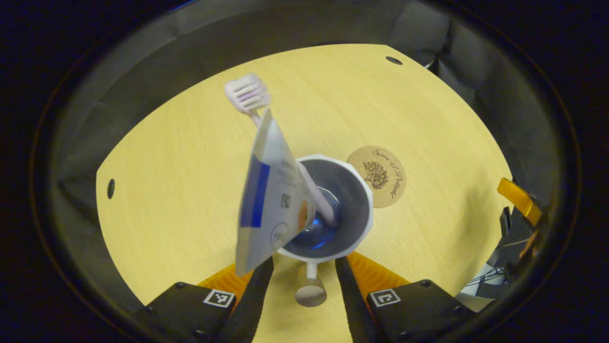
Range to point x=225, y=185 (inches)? 8.9 in.
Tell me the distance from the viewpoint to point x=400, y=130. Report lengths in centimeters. The camera is 26.4 cm from point x=400, y=130.
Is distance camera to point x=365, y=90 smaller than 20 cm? No
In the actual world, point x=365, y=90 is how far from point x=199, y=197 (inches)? ~15.2 in
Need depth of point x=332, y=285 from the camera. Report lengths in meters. It's 0.171 m away.
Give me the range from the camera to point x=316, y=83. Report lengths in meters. About 0.306 m.
